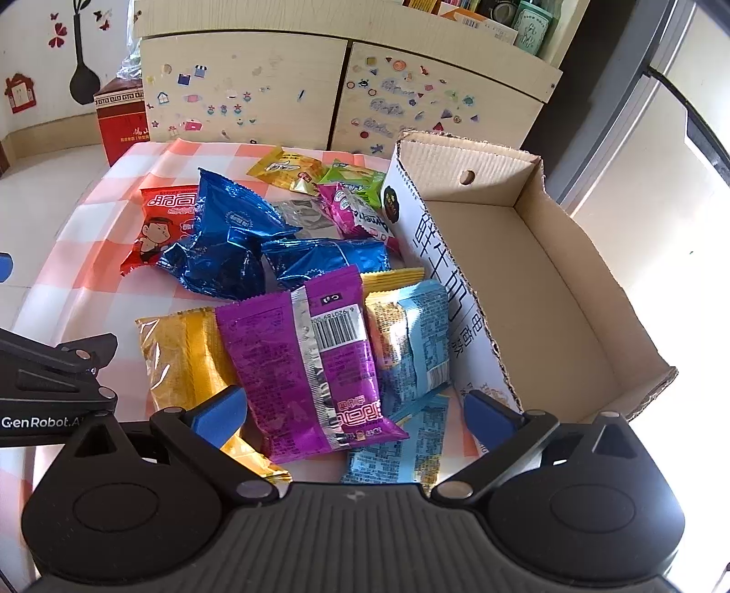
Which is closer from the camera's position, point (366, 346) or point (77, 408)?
point (77, 408)

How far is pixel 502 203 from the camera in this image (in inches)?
14.83

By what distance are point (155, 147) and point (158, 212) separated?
8.26 inches

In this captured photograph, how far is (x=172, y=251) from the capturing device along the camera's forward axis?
0.21 m

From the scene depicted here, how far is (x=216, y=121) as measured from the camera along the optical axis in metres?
0.37

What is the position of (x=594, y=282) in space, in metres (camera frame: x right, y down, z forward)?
(0.249, -0.031, 0.288)

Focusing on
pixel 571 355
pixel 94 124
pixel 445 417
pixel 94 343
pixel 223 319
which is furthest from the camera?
pixel 94 124

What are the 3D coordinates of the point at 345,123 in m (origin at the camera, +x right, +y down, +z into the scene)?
(-0.011, -0.241, 0.389)

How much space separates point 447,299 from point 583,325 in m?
0.19

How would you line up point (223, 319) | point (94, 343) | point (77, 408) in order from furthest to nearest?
point (223, 319) → point (94, 343) → point (77, 408)

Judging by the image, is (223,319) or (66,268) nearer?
(223,319)

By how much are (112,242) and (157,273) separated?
0.223ft

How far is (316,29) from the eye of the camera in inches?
11.00

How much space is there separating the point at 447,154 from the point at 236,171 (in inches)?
9.14

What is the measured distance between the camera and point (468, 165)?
320 millimetres

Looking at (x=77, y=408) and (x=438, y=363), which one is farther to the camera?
(x=438, y=363)

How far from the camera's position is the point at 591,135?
34.5 centimetres

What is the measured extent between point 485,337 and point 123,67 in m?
0.80

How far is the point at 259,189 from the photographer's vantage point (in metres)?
0.33

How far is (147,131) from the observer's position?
20.29 inches

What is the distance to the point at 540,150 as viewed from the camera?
0.46m

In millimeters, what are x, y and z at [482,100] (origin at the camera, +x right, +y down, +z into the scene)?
(164, -270, 351)

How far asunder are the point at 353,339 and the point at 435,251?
10.5 centimetres
